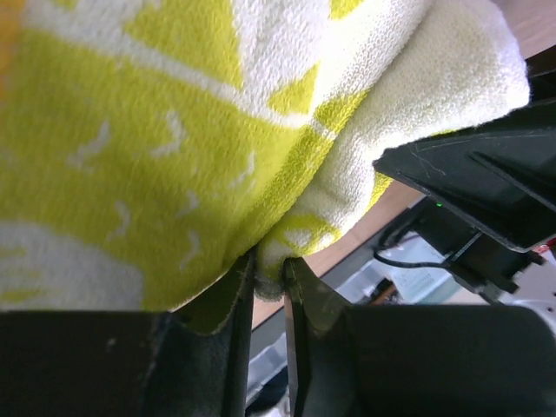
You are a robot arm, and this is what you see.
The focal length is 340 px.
Q1. Depth difference? point x=418, y=208 vs. point x=387, y=29. Measure in cm. No need to be exact. Just the number.
A1. 37

Q2. For this image, determine the depth of point x=430, y=172. Measure in cm. No need to be exact. Just the number.
A2. 14

Q3. Could you check if point x=82, y=243 is closer to the camera than 20 centimeters?
A3. yes

Q4. How far is it from point x=194, y=95 over to point x=82, y=243? Measure in cm. No need to be exact. Just the number.
A4. 5

Q5. For this image, determine the depth of point x=194, y=95. Measure in cm. No need to be exact. Just the number.
A5. 8

